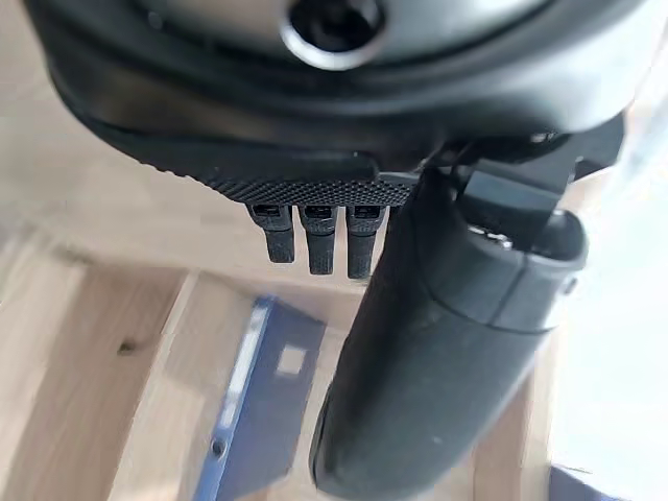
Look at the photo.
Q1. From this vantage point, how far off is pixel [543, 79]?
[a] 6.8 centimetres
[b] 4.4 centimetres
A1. b

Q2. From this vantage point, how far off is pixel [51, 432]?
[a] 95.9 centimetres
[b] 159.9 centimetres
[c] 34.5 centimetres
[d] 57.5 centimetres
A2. d

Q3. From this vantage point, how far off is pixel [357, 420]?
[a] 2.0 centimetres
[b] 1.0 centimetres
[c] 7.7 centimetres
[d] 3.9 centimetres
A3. c

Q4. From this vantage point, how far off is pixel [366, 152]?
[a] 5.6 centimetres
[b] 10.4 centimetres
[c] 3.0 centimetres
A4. a

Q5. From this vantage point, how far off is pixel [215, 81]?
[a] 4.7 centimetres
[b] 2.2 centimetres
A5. a

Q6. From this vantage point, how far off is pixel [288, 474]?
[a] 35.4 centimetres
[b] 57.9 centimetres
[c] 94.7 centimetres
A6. b

